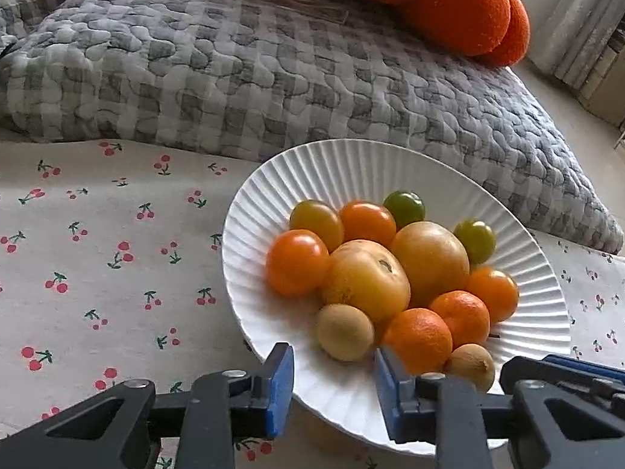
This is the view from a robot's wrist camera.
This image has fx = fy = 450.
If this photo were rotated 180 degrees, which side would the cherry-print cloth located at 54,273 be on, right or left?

right

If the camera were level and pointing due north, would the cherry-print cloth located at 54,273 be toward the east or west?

west

